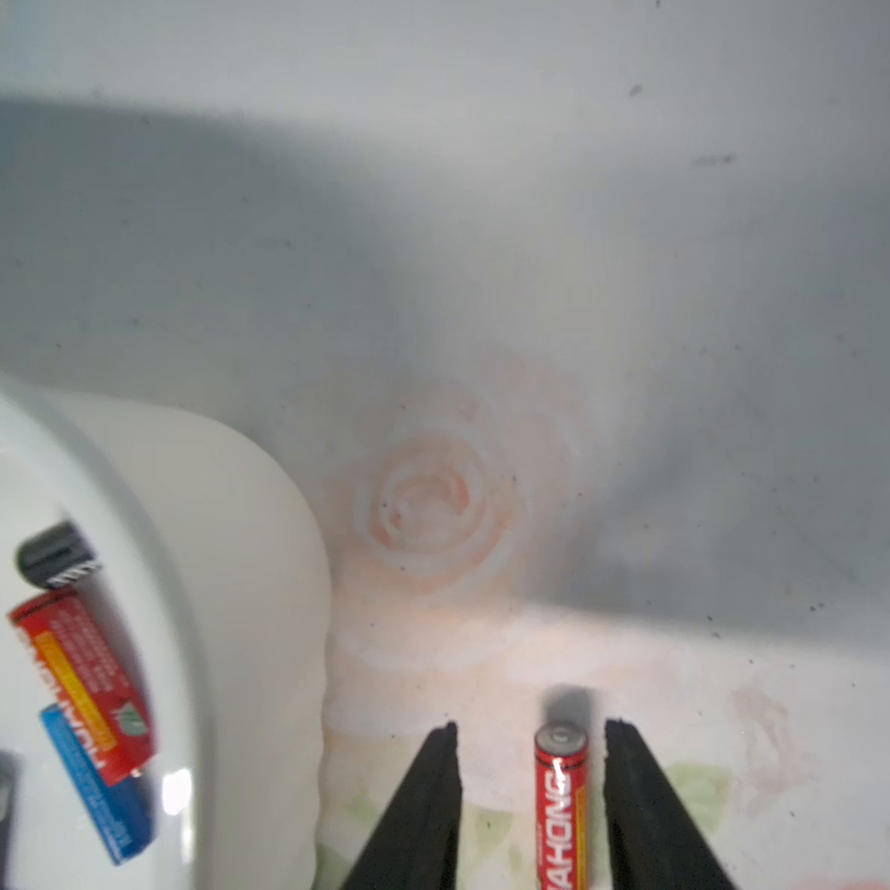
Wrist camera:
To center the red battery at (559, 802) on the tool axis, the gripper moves 0.4 in right and 1.3 in down.
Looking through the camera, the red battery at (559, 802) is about 4.6 in away.
